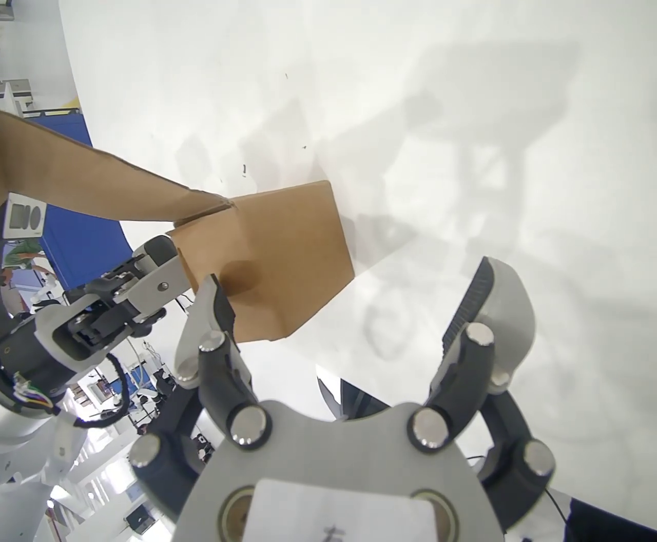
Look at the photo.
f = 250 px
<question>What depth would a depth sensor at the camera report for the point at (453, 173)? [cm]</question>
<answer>13.5</answer>
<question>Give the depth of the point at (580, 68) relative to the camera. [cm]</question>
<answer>9.2</answer>
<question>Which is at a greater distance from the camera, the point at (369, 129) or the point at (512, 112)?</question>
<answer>point at (369, 129)</answer>
